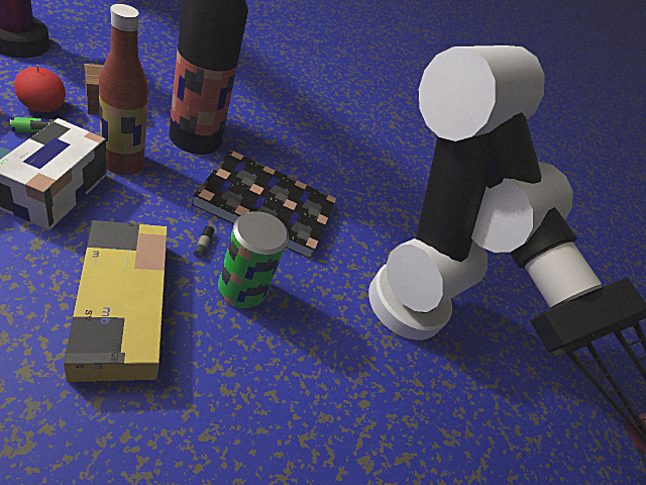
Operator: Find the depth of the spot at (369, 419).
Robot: ~54.7 cm
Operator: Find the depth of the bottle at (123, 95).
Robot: ~57.6 cm
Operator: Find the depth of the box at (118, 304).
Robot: ~49.3 cm
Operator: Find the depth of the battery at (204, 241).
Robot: ~62.2 cm
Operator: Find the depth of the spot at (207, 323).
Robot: ~55.9 cm
